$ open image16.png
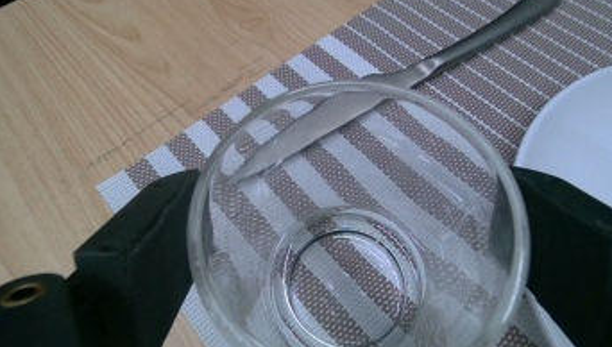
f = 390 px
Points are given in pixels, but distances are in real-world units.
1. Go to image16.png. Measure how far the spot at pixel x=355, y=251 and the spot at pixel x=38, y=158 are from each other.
16.5 cm.
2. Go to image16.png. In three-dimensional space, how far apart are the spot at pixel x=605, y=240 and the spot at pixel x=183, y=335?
14.5 cm.
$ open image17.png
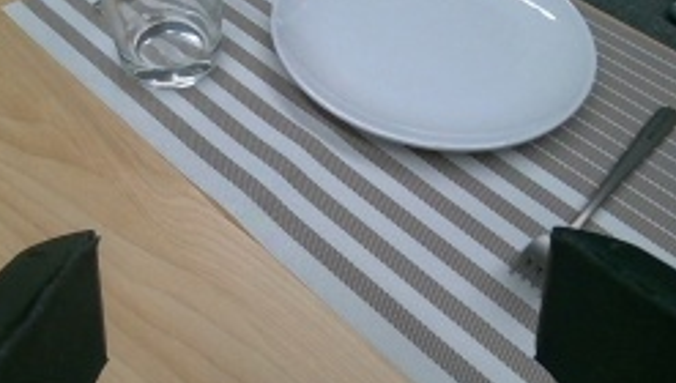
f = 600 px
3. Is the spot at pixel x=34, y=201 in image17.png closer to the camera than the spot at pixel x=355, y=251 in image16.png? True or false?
False.
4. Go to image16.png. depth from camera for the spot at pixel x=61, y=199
18.8 cm.
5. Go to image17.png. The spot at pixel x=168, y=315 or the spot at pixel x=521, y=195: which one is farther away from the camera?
The spot at pixel x=521, y=195.
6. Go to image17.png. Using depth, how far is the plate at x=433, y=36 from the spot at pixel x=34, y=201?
26.7 cm.
